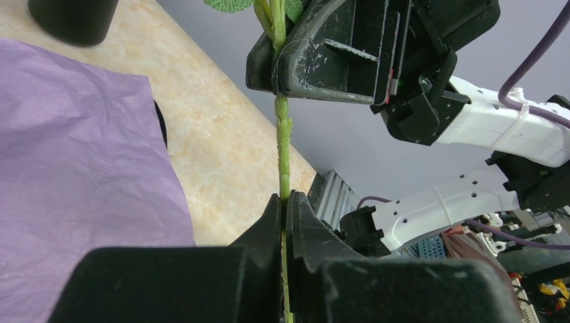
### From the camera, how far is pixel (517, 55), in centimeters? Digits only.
55.7

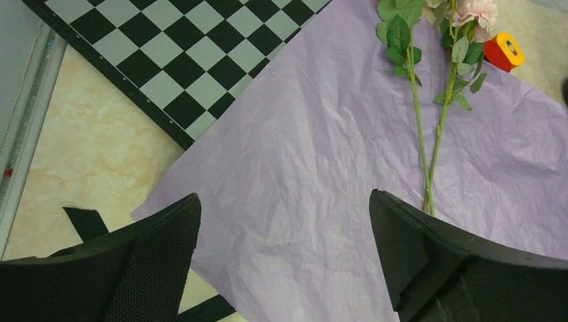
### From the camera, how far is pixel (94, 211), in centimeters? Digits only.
31.3

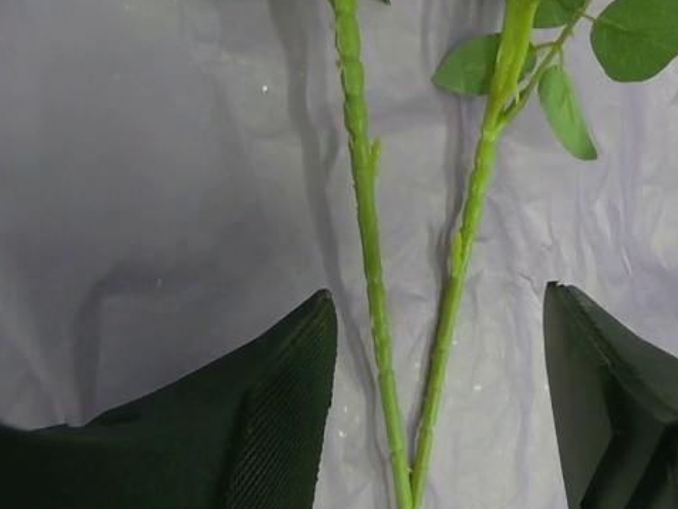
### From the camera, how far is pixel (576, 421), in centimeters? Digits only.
11.1

